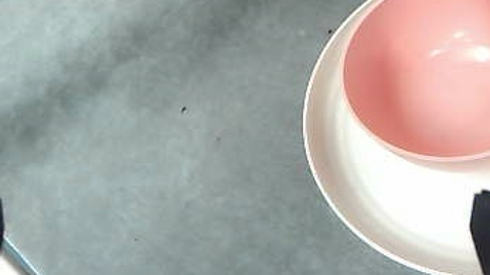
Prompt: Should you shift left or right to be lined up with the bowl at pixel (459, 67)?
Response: right

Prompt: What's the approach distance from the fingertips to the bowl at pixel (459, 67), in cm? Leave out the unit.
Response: 26.0

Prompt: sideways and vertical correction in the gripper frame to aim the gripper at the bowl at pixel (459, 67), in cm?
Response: right: 13.7, down: 7.5

